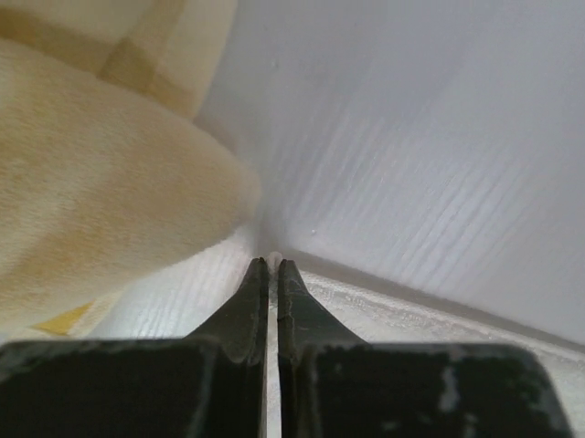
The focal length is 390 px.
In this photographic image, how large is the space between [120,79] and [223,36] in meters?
0.03

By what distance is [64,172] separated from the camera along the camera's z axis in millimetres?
105

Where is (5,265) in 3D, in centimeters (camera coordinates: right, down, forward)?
(-8.5, 1.4, 11.2)

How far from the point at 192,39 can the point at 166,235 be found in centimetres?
5.6

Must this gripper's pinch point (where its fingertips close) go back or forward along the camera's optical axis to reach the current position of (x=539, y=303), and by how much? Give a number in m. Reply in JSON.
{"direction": "forward", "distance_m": 0.033}

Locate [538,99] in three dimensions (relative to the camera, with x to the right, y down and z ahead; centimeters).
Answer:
(8.1, -4.0, 13.2)

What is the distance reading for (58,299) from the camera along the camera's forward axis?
0.388ft

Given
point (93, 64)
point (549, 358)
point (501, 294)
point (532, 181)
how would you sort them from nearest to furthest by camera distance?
point (93, 64) < point (532, 181) < point (501, 294) < point (549, 358)

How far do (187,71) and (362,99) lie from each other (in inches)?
2.16

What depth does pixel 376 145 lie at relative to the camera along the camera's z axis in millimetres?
136

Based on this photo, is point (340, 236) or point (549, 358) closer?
point (340, 236)

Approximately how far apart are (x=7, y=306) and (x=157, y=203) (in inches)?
2.25

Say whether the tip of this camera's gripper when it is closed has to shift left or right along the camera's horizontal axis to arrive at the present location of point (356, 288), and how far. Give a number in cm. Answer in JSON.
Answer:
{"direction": "right", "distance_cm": 3.4}

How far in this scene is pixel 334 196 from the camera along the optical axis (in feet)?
0.47

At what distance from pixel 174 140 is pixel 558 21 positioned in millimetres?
120

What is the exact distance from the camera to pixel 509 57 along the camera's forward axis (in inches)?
4.89

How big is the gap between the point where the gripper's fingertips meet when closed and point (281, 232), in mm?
14

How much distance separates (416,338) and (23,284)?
16.1cm

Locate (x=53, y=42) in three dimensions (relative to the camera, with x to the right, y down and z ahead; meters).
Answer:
(-0.063, -0.047, 0.100)

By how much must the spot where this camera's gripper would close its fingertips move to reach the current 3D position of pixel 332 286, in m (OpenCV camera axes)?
(0.023, 0.010, 0.017)

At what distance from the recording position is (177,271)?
0.511 ft

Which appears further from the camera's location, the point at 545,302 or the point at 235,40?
the point at 545,302

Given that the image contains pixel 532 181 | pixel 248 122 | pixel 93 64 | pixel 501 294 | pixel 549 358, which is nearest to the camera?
pixel 93 64

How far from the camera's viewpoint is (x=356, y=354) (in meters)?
0.03

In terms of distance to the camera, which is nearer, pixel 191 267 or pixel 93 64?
pixel 93 64

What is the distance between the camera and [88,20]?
3.91 inches

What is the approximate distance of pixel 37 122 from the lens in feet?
0.33
